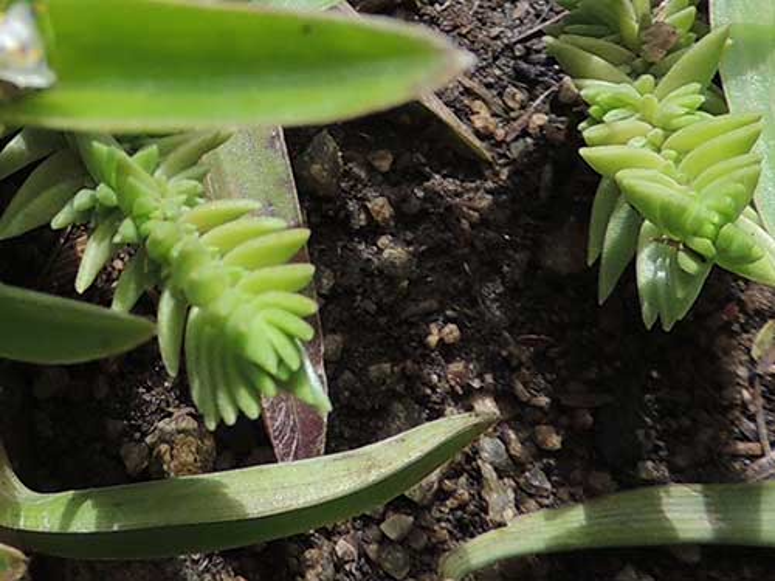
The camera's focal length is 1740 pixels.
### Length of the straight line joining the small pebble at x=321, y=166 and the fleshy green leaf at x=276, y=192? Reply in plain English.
Between the small pebble at x=321, y=166 and the fleshy green leaf at x=276, y=192, the distance is 1.5 centimeters.

